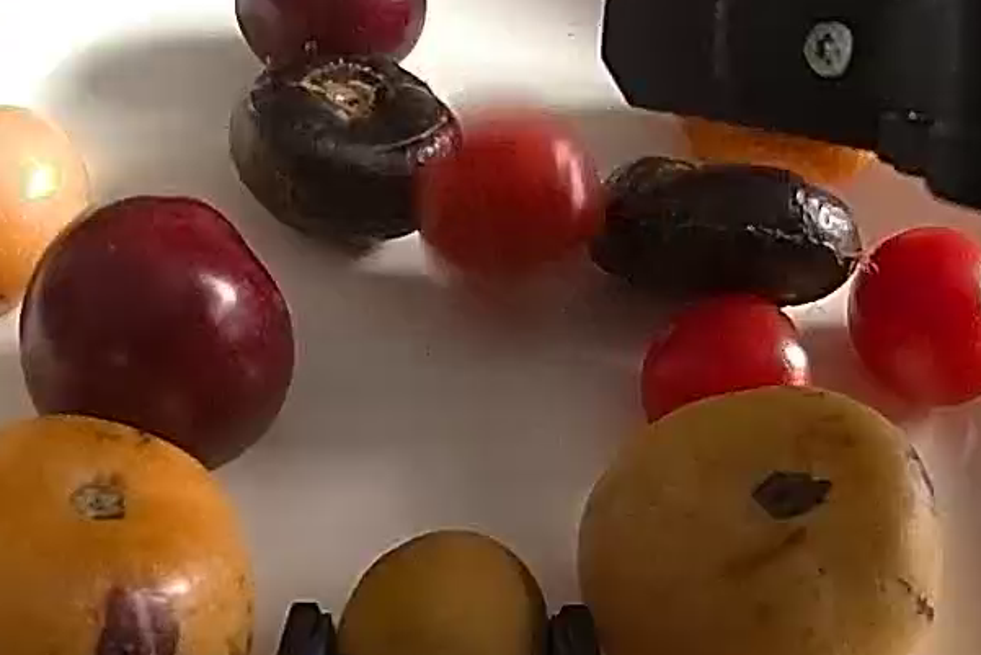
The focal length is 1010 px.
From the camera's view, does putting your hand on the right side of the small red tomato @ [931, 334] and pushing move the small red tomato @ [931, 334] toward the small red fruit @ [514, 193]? yes
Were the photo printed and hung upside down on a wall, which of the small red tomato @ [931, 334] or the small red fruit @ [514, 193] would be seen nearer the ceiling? the small red tomato
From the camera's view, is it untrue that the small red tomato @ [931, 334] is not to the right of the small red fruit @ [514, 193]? yes
